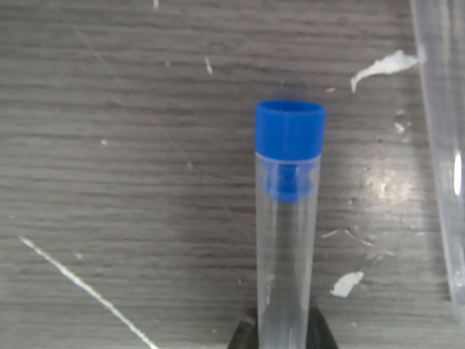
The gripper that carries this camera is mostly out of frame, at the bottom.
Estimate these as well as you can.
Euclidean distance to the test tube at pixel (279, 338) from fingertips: 0.9cm
